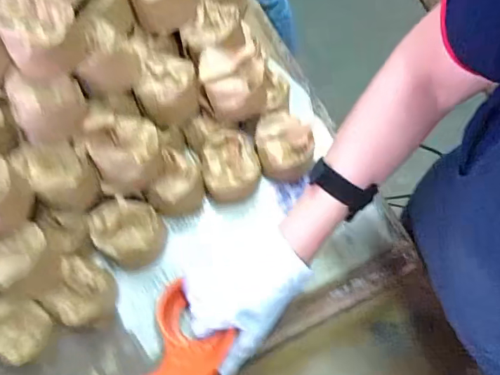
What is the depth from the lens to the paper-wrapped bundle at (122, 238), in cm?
51.0
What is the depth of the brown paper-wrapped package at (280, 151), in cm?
54.3
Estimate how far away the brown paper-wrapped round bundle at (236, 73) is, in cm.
51.3
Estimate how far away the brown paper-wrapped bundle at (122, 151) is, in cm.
48.1
